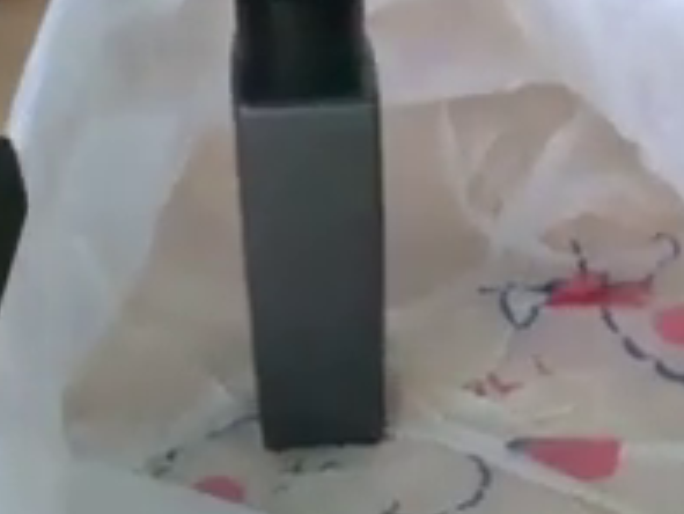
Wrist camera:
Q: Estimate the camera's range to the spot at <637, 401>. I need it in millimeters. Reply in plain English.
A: The spot at <637, 401> appears at a camera distance of 314 mm.
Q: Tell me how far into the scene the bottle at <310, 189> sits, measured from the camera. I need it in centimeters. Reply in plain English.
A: The camera is separated from the bottle at <310, 189> by 26.7 cm.
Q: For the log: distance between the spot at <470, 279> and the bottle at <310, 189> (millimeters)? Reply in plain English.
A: The vector from the spot at <470, 279> to the bottle at <310, 189> has a length of 118 mm.
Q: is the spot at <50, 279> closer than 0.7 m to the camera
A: Yes.
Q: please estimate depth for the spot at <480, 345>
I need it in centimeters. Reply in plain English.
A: From where the picture was taken, the spot at <480, 345> is about 34.1 cm away.
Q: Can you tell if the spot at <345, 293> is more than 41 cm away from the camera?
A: No.
